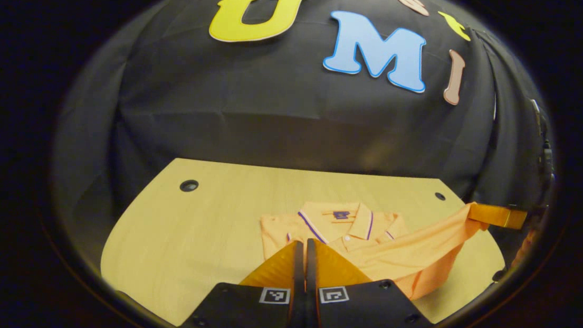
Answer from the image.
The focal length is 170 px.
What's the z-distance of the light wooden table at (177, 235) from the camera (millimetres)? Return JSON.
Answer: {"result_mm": 276}
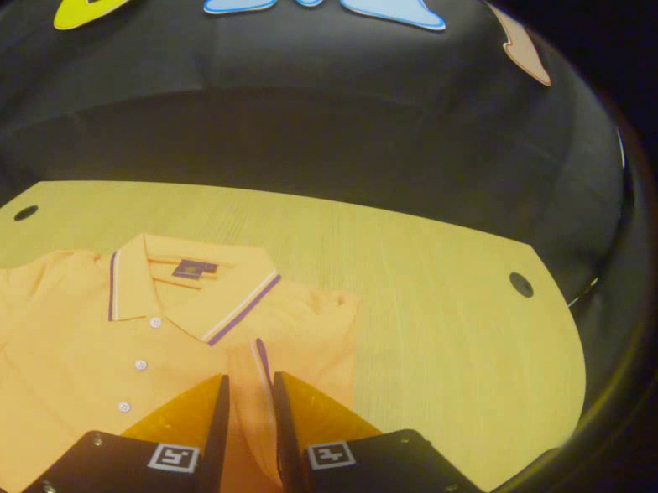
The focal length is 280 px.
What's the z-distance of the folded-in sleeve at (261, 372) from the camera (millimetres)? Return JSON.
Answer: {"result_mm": 162}
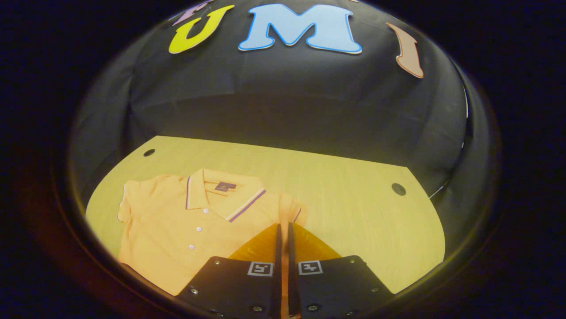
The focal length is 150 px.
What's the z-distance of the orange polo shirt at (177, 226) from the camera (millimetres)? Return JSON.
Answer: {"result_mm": 171}
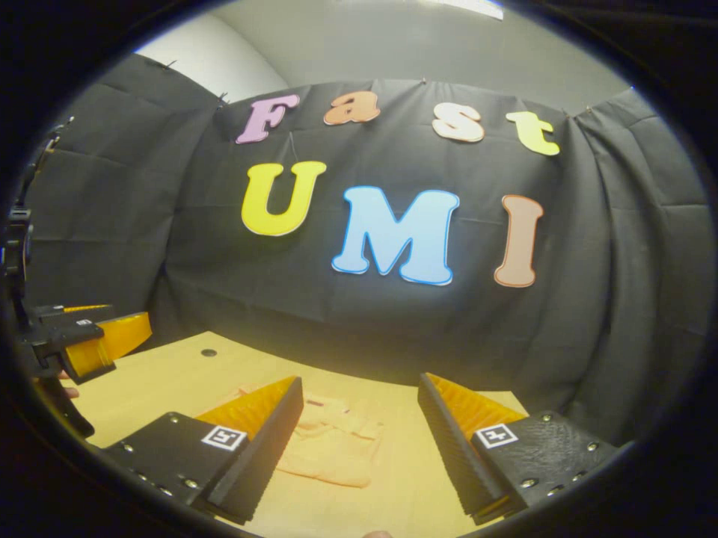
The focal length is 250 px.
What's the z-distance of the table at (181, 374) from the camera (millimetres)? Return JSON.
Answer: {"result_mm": 425}
